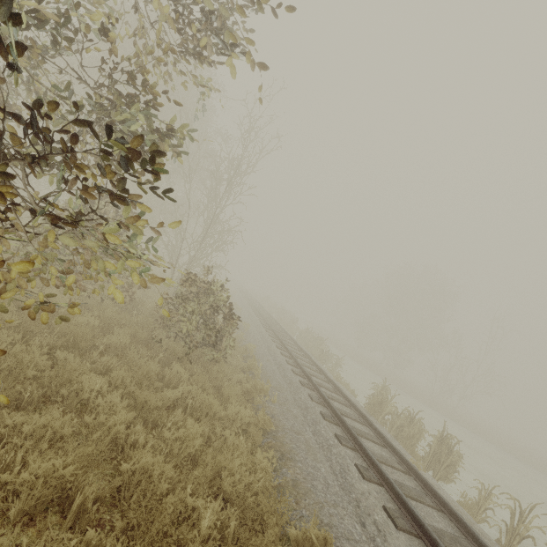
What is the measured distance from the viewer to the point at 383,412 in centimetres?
1119

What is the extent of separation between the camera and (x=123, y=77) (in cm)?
1574

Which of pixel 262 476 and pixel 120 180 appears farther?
pixel 262 476

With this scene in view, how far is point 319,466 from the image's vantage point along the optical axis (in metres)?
5.16

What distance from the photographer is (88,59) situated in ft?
56.1

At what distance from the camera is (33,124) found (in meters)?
1.87

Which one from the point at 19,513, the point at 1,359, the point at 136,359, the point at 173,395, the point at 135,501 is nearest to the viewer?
the point at 19,513

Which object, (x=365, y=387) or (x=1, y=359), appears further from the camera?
(x=365, y=387)

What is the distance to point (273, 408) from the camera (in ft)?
22.3

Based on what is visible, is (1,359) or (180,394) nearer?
(1,359)

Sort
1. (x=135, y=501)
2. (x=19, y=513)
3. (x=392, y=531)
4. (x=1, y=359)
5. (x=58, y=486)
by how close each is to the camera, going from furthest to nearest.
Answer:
(x=392, y=531) > (x=1, y=359) > (x=135, y=501) > (x=58, y=486) > (x=19, y=513)

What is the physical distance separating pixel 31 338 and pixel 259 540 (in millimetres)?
4746

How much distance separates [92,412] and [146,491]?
6.12 feet

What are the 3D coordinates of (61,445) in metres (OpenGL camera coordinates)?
(-2.48, -2.02, -3.29)

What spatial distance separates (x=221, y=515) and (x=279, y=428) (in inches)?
103

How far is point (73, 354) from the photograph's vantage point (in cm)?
474

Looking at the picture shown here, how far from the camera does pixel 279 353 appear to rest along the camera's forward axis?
12118 millimetres

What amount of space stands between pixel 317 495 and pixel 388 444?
4187 mm

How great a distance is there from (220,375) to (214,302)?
1.86 meters

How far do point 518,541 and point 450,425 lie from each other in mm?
23796
